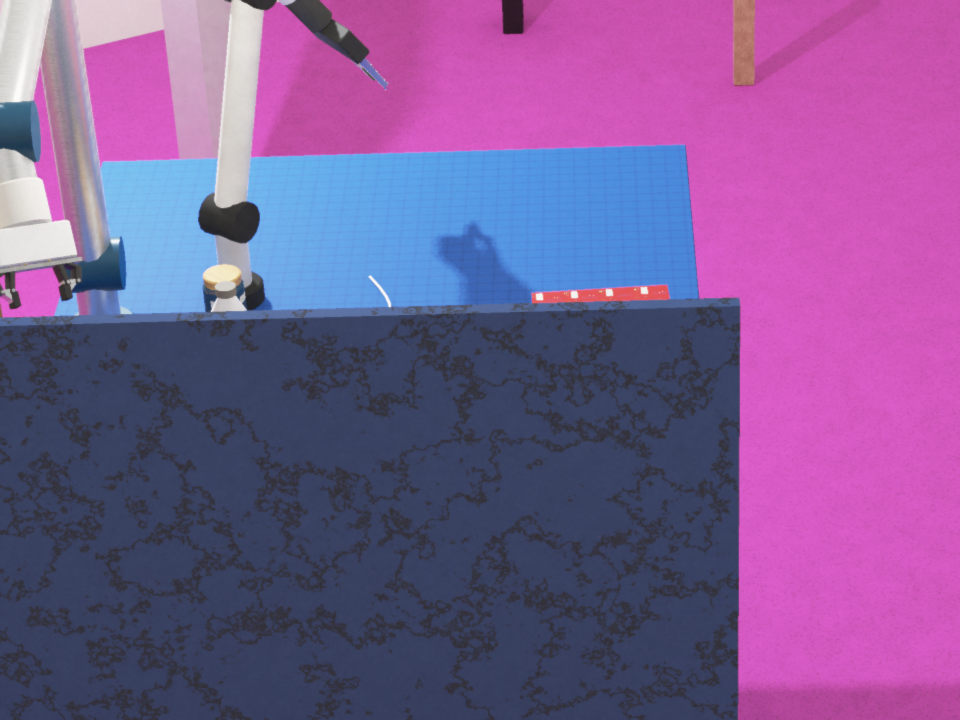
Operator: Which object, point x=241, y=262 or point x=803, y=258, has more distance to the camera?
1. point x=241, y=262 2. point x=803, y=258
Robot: 2
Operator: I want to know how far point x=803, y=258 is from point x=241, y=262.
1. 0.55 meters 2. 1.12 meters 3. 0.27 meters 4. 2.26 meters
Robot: 4
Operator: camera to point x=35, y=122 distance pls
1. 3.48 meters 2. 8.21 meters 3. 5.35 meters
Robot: 1
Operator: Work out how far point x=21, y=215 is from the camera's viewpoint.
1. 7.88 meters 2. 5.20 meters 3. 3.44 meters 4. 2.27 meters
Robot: 3
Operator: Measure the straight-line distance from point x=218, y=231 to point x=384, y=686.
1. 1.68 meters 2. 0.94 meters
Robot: 2
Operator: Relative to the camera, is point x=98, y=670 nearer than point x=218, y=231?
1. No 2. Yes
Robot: 2
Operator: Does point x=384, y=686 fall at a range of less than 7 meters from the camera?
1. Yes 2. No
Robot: 1
